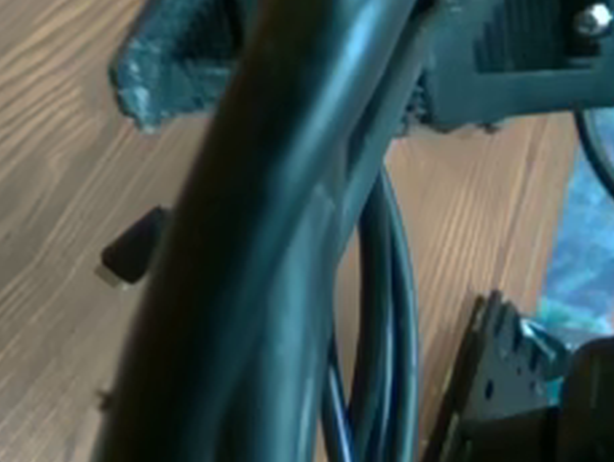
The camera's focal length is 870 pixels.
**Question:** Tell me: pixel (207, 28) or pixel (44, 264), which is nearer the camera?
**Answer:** Pixel (207, 28).

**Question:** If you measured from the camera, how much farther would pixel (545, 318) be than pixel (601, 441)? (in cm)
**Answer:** 78.1 cm.

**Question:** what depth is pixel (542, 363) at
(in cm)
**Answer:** 67.7 cm.

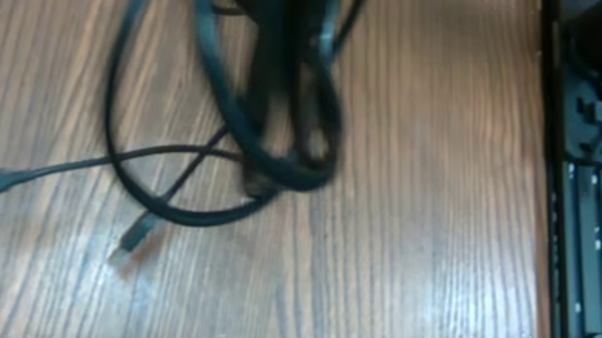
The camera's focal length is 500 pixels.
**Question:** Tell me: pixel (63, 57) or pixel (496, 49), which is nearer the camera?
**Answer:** Pixel (63, 57).

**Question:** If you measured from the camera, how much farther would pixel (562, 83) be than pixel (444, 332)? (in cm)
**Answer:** 6.1 cm.

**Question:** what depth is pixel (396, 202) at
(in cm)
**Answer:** 37.0 cm.

